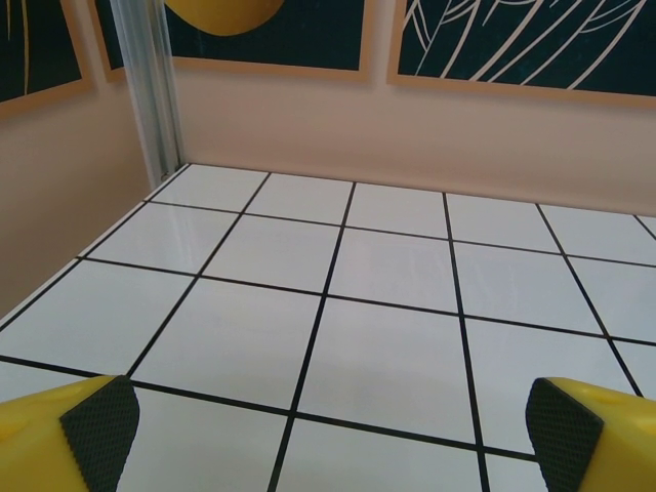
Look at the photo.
Check: the point at (101, 206) nearer than 0.3 metres to camera? True or false?
Answer: False.
How far from the point at (314, 129) is the point at (179, 232)? I need it in m. Tell me briefly.
Answer: Estimated: 0.208 metres.
Taking the point at (382, 456) as the closer one, how much farther is the point at (314, 129)? I need it in m. Answer in a sentence.
Answer: Depth difference is 0.280 metres.
Who's farther from the camera here, the point at (121, 441) or the point at (161, 80)? Answer in a sentence.
Answer: The point at (161, 80) is further away.
Work out how far the point at (121, 441) is from the point at (492, 18). I need it in m. Answer in a sentence.
Answer: It's about 0.453 metres.
how far away is the point at (382, 456) from the point at (161, 80)
I need it in m. Tell me briefly.
Answer: ~0.449 metres
Along the viewing direction, how far away is the point at (179, 232)? I need it in m. Answer in a sentence.
Answer: The camera is 0.367 metres from the point at (179, 232).
What is the depth value of the point at (492, 18)? I need it in m. Tell me briefly.
Answer: Somewhere near 0.391 metres.
